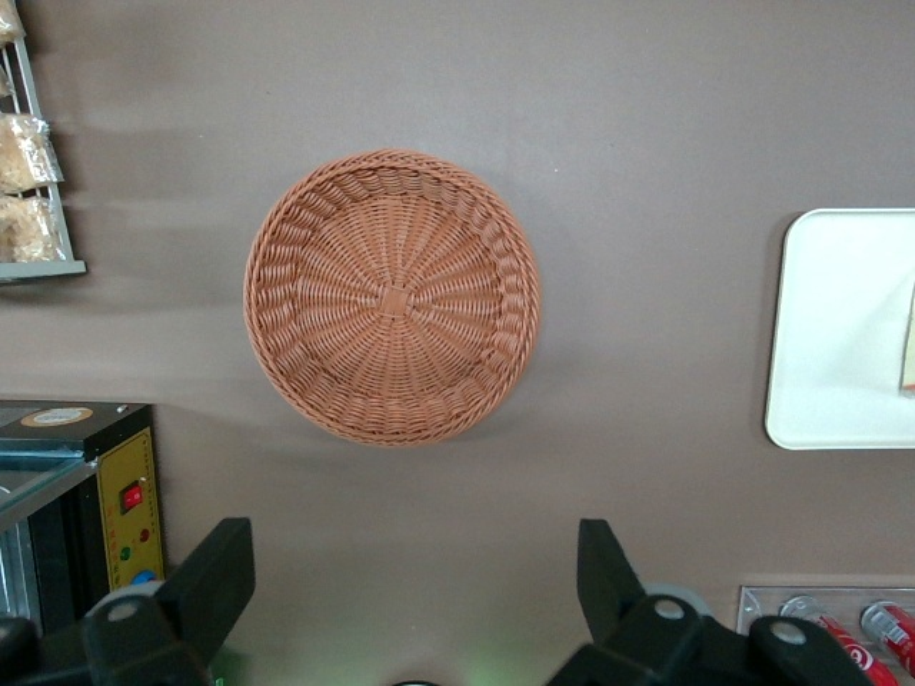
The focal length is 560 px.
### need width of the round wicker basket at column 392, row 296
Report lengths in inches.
Roughly 11.3 inches.

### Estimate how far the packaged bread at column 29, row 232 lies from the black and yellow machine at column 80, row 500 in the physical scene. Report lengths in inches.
It comes to 10.8 inches.

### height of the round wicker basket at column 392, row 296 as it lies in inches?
I'd say 2.2 inches.

